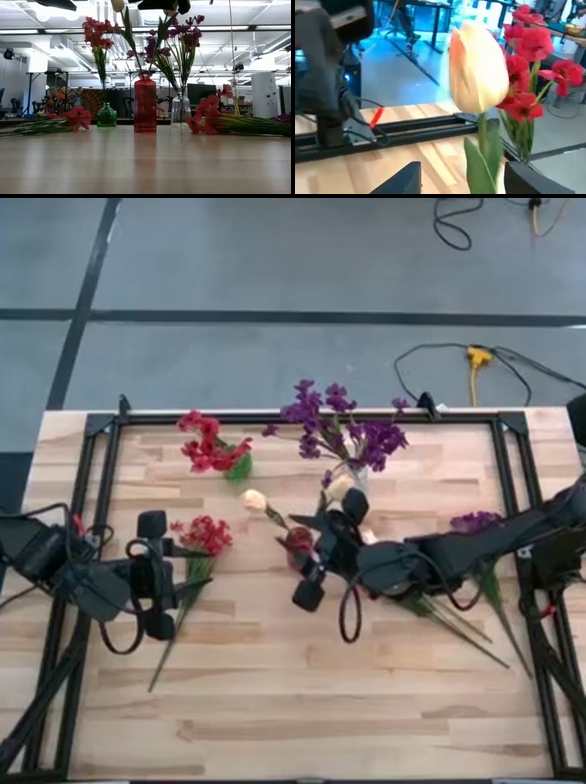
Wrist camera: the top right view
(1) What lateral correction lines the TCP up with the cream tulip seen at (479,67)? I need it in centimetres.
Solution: Right by 0.6 centimeters
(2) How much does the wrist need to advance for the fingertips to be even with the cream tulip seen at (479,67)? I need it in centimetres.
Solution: 3.1 centimeters
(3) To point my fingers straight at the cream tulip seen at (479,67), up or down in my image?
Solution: Up
